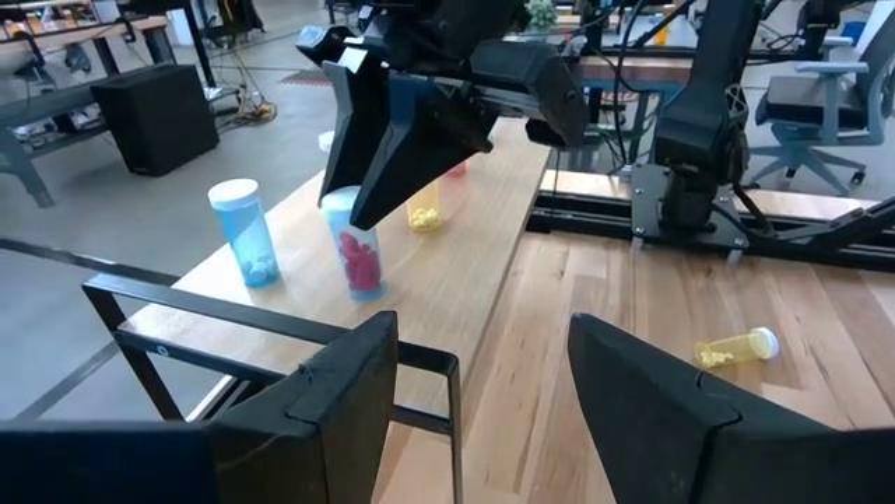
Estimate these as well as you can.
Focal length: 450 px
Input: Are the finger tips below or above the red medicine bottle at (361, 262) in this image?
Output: below
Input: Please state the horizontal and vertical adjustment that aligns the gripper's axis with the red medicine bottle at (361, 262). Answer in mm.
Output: 58 mm left / 30 mm down
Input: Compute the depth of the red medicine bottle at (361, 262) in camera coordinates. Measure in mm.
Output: 242 mm
